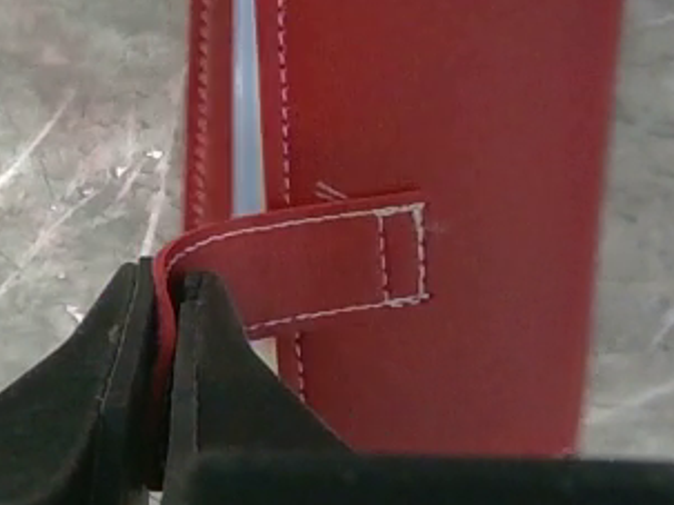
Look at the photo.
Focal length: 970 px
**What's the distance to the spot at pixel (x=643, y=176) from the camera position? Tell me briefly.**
0.206 meters or so.

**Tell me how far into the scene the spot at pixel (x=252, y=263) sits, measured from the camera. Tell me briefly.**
Close to 0.153 meters.

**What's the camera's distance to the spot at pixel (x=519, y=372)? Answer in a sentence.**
It's roughly 0.189 meters from the lens.

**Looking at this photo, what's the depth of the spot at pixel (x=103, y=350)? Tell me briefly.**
Roughly 0.104 meters from the viewpoint.

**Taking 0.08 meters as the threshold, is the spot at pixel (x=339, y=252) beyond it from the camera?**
yes

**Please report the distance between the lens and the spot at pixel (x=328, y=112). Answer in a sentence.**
I'd estimate 0.154 meters.

